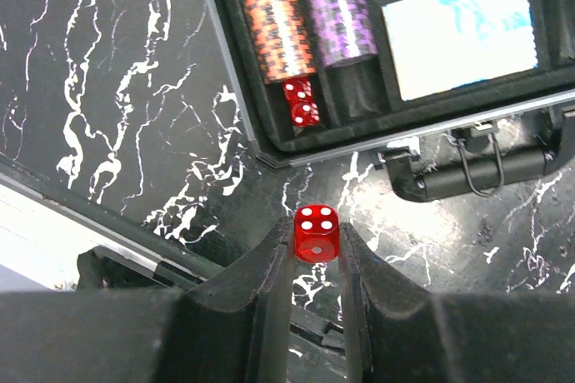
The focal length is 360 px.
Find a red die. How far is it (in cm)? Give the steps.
Position in the image: (317, 231)
Edges: (316, 205), (316, 262)
Size in the image = 262 - 205 = 57 px
True size ~ 2.4 cm
Depth = focal length * true size / size in the image = 360 * 2.4 / 57 = 15.2 cm
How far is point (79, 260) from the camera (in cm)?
37.7
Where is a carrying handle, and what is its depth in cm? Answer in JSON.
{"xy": [479, 175], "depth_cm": 27.2}
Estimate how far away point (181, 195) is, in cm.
33.7
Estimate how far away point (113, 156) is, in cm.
33.7
